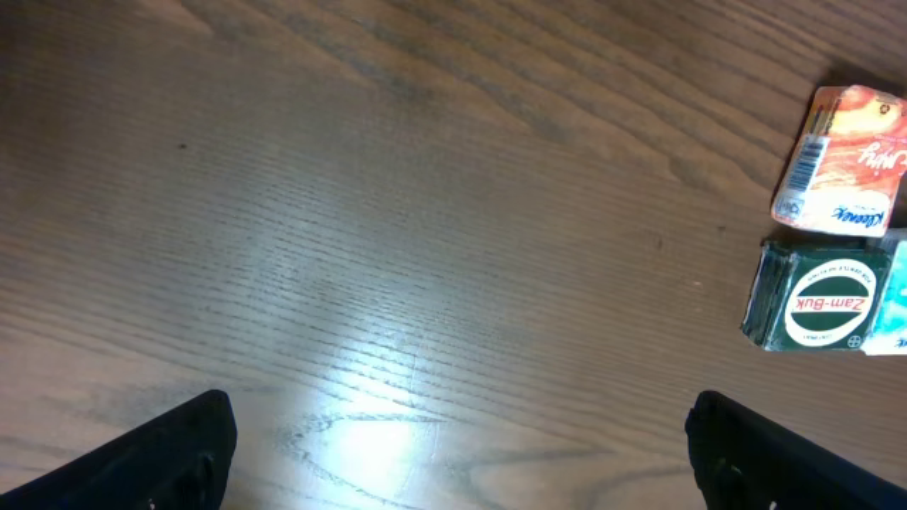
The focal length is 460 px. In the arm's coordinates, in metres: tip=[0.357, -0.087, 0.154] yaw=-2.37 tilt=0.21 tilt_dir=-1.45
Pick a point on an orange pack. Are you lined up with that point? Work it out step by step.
Orange pack: pixel (848, 162)
Going straight down, the gripper lands at: (416, 231)
Offset right in the picture ~ 0.221 m
Offset up in the picture ~ 0.042 m
Picture right, in the arm's axes = (cos(yaw), sin(yaw)) = (cos(-2.37), sin(-2.37)) = (-0.717, -0.697)
Picture up, in the arm's axes = (-sin(yaw), cos(yaw)) = (0.697, -0.717)
Move = offset right * picture right + offset up * picture up = 0.221 * (-0.717, -0.697) + 0.042 * (0.697, -0.717) = (-0.129, -0.184) m
Goal = tip + move = (0.357, -0.087) + (-0.129, -0.184) = (0.228, -0.271) m
Length of the move = sqrt((-0.129)**2 + (-0.184)**2) = 0.225 m
Lined up (within 0.02 m)? 0.225 >= 0.02, so no
